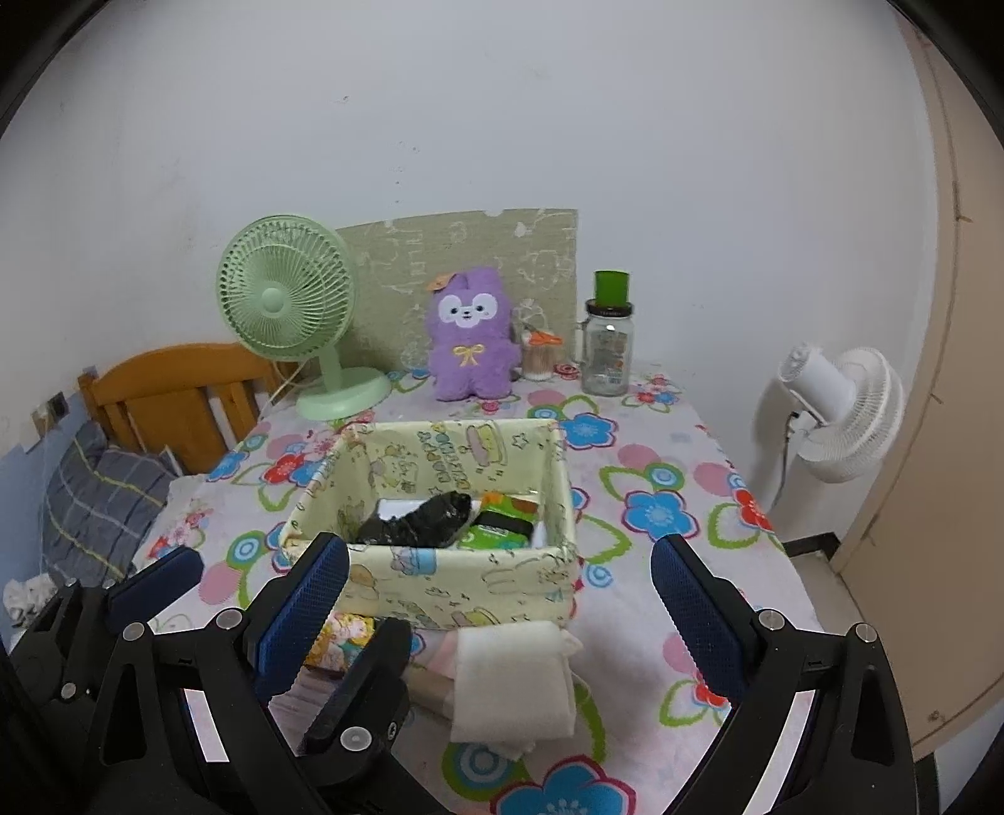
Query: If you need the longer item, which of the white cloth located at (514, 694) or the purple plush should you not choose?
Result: the white cloth
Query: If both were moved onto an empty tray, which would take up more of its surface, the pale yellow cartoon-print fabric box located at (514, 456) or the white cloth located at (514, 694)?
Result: the pale yellow cartoon-print fabric box
